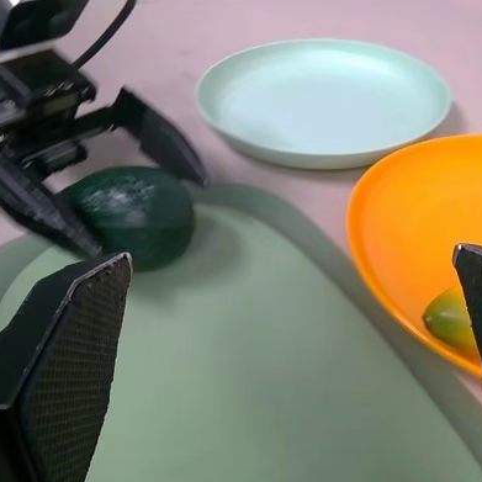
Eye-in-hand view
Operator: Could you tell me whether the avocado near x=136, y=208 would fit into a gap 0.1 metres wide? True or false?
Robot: True.
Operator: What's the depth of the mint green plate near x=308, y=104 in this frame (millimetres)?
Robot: 383 millimetres.
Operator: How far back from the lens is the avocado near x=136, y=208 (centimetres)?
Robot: 22.5 centimetres.
